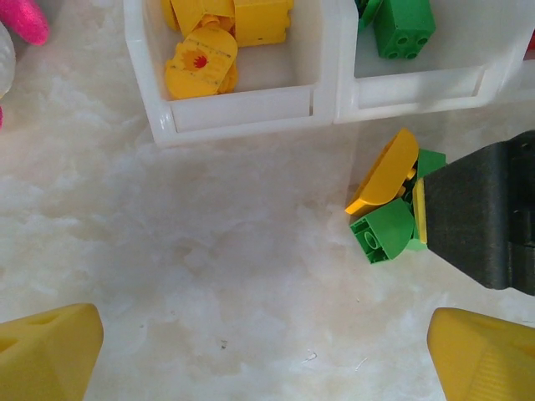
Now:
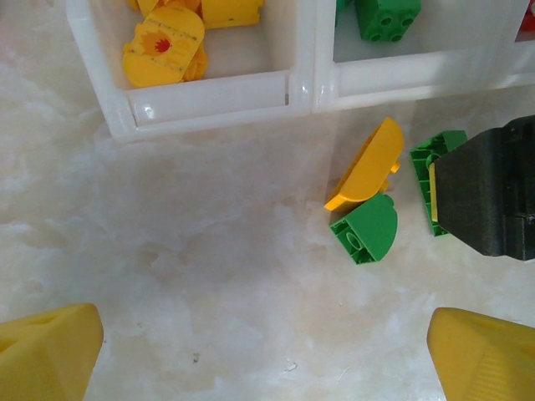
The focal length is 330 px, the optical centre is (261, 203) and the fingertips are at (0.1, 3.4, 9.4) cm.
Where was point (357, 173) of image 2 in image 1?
[375, 179]
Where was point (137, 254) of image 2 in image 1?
[172, 248]
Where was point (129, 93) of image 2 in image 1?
[171, 103]
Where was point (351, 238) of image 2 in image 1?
[369, 237]
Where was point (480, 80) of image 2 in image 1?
[491, 95]
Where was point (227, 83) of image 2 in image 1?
[258, 96]
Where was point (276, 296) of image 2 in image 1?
[298, 290]
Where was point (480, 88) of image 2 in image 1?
[491, 102]
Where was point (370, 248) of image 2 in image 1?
[386, 247]
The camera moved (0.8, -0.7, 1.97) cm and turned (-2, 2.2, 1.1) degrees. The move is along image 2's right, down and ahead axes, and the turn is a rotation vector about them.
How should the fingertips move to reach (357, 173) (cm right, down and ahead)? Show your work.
Same point in image 1: (375, 179)
Lens distortion: small
Corrected for the turn = (375, 179) rotated by (2, -2.2, -1.1) degrees = (361, 166)
Parallax in y = 166 - 173 = -7 px, too small to triangulate
Estimated depth ≈ 19.7 cm
Right of the camera = (x - centre x) * depth / focal length = (357 - 261) * 19.7 / 330 = 5.7 cm
Down from the camera = (y - centre y) * depth / focal length = (173 - 203) * 19.7 / 330 = -1.8 cm
Offset = (right, down, depth) - fingertips = (5.7, -1.8, 19.7) - (0.1, 3.4, 9.4) = (5.6, -5.2, 10.3) cm
If I closed now, would that point be between the fingertips? no
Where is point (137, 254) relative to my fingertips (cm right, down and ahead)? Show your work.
Same point in image 1: (172, 248)
Lens distortion: small
Corrected for the turn = (172, 248) rotated by (2, -2.2, -1.1) degrees = (159, 239)
Parallax in x = 159 - 137 = 22 px
Pixels from centre = 159 - 261 = -102 px
Depth = (focal length * move right - pixels from centre * move ahead) / parallax = (330 * 0.8 - (-102) * 1.97) / 22 = (264 - (-200.94)) / 22 = 464.94 / 22 = 21.1 cm
Right of the camera = (x - centre x) * depth / focal length = (137 - 261) * 21.1 / 330 = -7.9 cm
Down from the camera = (y - centre y) * depth / focal length = (254 - 203) * 21.1 / 330 = 3.3 cm
Offset = (right, down, depth) - fingertips = (-7.9, 3.3, 21.1) - (0.1, 3.4, 9.4) = (-8.0, -0.1, 11.7) cm
If I closed now, would that point be between the fingertips? no
